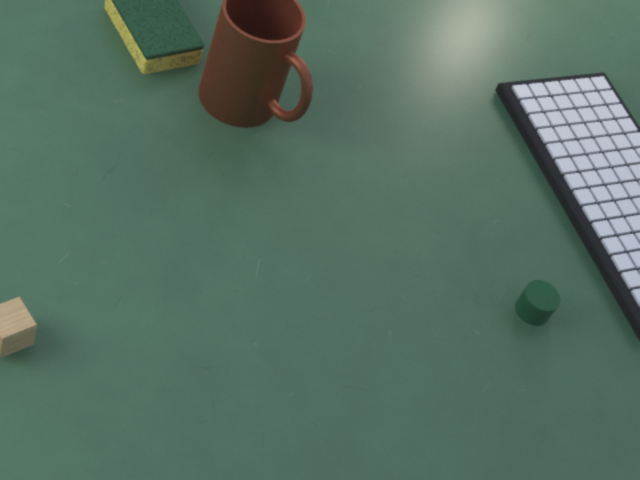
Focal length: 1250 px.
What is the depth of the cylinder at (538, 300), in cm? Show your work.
Physical size ≈ 3.9 cm
Endpoints: (524, 321), (550, 284)
Apparent size = √((550 − 524)² + (321 − 284)²) = 45 px
Depth = focal length × physical size / apparent size = 1250 × 3.9 / 45 = 108.3 cm
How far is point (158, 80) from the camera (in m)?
1.134
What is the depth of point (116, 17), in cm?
115.0
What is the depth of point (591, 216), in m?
1.153
